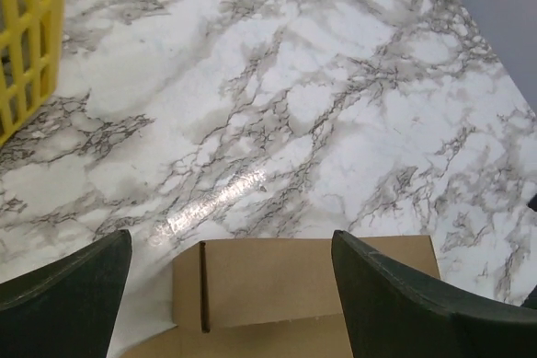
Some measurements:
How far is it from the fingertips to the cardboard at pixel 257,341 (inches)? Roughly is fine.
7 inches
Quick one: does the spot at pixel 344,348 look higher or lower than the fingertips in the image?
lower
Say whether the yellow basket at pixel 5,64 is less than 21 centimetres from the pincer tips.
yep
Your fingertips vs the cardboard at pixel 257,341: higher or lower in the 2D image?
higher
